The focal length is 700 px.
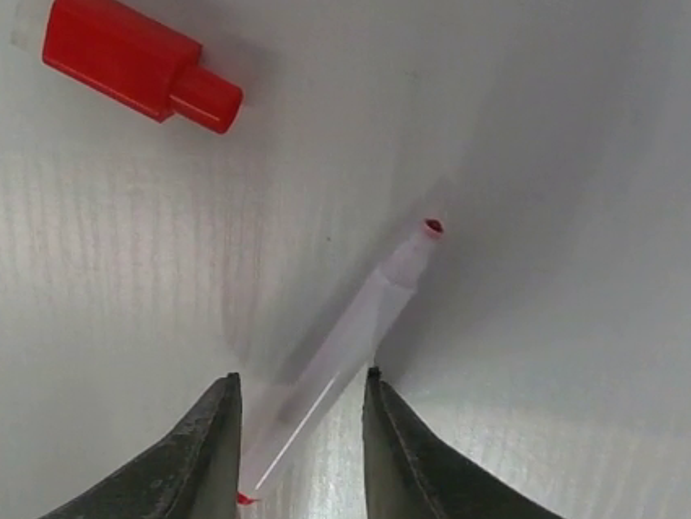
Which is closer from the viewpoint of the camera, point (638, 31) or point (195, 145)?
point (638, 31)

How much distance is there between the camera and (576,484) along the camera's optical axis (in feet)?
0.499

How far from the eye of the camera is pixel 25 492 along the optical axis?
18.9 cm

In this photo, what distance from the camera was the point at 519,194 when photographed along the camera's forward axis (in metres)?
0.128

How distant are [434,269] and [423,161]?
0.070 feet

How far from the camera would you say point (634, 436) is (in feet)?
0.474

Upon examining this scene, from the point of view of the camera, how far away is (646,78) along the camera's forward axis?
0.116 meters

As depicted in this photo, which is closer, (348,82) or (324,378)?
(348,82)

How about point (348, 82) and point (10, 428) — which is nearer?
point (348, 82)

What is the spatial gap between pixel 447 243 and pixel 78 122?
7.5cm

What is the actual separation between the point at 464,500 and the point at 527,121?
0.220 feet

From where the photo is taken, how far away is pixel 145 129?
0.135 m

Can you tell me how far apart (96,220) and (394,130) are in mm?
65

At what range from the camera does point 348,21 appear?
120 millimetres

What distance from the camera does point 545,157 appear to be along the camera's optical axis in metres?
0.124

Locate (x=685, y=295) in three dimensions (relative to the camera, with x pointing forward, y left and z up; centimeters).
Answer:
(13.0, -6.2, -0.7)

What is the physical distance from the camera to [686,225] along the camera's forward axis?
0.125 metres

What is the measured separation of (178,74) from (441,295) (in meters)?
0.064

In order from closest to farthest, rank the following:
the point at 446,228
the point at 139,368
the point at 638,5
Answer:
the point at 638,5
the point at 446,228
the point at 139,368

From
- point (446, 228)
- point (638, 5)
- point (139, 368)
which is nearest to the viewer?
point (638, 5)

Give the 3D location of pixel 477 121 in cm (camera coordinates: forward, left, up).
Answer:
(12.3, -2.2, 2.3)

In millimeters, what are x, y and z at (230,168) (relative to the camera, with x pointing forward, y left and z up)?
(135, 22, 17)

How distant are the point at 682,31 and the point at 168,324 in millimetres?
112
